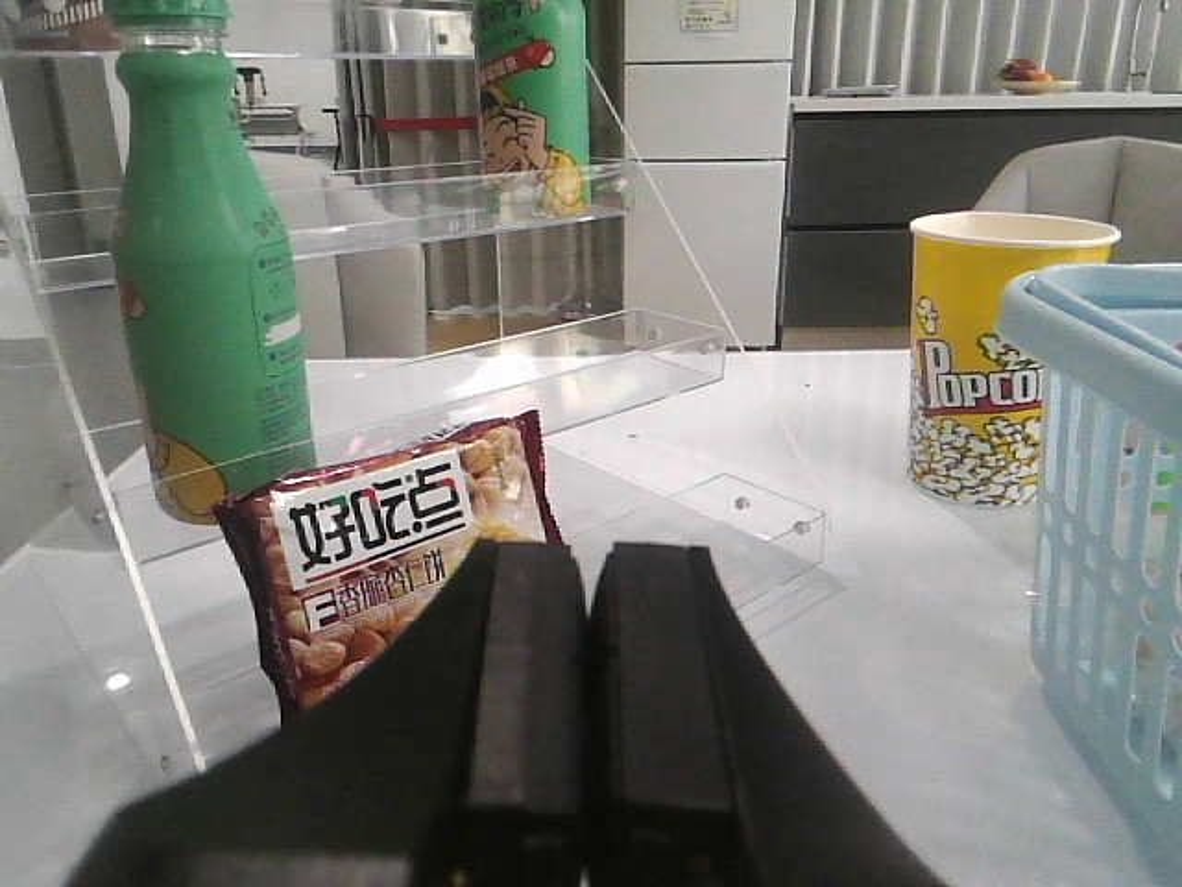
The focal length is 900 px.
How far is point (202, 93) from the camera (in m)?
0.333
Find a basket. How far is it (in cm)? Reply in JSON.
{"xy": [1101, 324], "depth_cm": 31.7}
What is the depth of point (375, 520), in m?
0.356
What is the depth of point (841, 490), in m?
0.625
